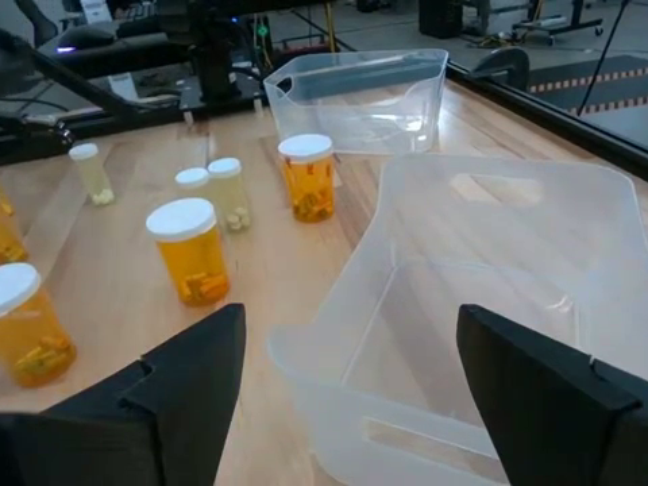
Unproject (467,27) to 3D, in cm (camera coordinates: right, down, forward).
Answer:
(144.9, -217.3, 444.7)

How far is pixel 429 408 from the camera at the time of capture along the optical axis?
0.747 ft

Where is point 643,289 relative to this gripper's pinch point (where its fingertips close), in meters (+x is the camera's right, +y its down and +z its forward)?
(0.132, 0.001, 0.085)

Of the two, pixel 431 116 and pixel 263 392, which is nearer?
pixel 263 392

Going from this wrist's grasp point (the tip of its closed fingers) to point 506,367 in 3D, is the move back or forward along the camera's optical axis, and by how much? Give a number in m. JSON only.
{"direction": "back", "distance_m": 0.025}

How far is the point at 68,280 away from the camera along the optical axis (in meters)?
0.353

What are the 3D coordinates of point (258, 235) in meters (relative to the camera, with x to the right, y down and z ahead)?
(-0.057, -0.006, 0.379)

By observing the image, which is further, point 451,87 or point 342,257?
point 451,87

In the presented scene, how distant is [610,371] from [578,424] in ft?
0.038

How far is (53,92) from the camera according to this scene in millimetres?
679

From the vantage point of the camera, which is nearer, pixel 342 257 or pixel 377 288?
pixel 377 288

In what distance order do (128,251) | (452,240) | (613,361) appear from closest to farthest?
(613,361) < (452,240) < (128,251)

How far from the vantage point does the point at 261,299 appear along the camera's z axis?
12.15 inches

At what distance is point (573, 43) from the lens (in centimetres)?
391.5

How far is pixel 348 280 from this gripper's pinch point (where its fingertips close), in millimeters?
145

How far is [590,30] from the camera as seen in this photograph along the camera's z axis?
4.033m

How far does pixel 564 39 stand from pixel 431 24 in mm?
1243

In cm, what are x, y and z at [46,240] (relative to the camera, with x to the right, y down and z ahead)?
(-26.4, -0.2, 41.0)

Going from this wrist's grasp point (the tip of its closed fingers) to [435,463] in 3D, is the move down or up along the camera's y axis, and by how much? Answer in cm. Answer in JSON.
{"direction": "down", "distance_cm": 6.3}

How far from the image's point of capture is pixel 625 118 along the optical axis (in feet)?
8.682

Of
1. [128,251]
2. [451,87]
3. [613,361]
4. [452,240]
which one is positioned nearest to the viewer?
[613,361]

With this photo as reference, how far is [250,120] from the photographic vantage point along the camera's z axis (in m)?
0.635

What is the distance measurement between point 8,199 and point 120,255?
9.21 inches

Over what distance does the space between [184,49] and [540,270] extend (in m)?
0.612

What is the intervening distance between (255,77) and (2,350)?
1.871 feet

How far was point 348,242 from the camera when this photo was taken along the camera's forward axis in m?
0.357

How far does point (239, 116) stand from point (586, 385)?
650 mm
